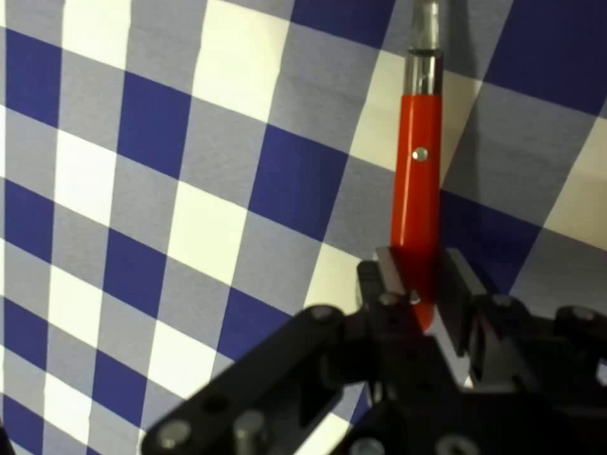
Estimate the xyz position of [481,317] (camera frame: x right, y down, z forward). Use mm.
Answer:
(47, 24, 121)

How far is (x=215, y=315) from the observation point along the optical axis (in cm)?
26.0

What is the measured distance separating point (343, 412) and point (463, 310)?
13.4cm

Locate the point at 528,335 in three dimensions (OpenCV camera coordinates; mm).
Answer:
(52, 25, 105)

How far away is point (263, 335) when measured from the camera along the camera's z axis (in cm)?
24.9

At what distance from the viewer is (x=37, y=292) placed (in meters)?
0.320

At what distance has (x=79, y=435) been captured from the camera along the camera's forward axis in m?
0.348

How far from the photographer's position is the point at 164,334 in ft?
0.923

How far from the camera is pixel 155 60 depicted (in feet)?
0.750

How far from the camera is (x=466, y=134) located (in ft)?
0.581

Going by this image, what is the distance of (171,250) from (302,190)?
90mm

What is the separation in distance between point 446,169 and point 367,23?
0.066m

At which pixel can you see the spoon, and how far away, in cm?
(416, 182), 15.9 cm

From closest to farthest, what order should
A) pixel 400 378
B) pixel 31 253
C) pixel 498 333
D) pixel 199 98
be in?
pixel 400 378 → pixel 498 333 → pixel 199 98 → pixel 31 253

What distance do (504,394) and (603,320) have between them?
0.044m

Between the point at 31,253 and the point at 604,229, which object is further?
the point at 31,253

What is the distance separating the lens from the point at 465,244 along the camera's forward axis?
18.9 centimetres

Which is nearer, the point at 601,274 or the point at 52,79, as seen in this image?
the point at 601,274
